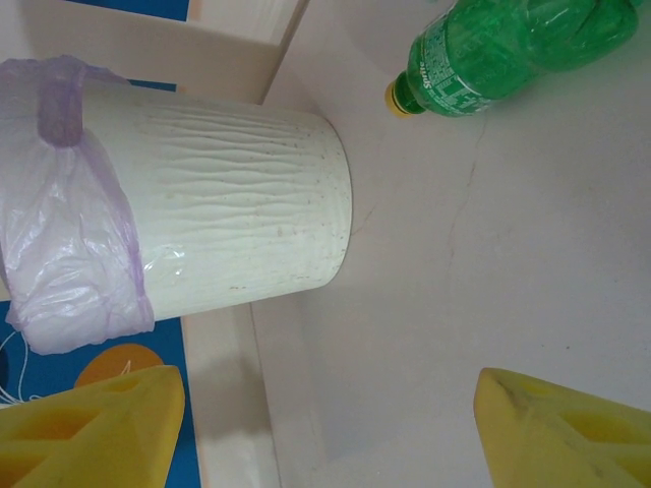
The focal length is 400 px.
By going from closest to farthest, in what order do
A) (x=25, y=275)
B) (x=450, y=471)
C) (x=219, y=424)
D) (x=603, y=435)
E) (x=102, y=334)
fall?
(x=603, y=435) → (x=25, y=275) → (x=450, y=471) → (x=102, y=334) → (x=219, y=424)

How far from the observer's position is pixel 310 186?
0.397 meters

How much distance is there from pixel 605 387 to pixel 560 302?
48 mm

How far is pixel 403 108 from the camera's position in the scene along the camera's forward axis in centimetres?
29.0

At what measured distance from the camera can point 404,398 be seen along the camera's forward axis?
14.51 inches

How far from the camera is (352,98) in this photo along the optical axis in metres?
0.412

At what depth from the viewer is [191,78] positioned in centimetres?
62.2

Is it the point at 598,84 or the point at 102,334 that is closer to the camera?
the point at 598,84

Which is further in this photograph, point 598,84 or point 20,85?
point 20,85

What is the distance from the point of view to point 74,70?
33.7 cm

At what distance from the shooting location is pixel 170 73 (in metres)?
0.602

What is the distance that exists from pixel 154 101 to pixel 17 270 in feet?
0.576

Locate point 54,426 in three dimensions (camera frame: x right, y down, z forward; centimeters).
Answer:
(-4.9, 3.3, 7.2)

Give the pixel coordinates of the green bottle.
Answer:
(509,49)

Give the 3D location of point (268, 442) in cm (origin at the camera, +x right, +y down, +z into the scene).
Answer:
(-10.8, 38.8, 77.6)

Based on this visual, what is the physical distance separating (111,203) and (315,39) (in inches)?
12.39

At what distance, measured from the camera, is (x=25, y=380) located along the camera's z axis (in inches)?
25.58

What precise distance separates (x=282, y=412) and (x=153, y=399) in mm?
656
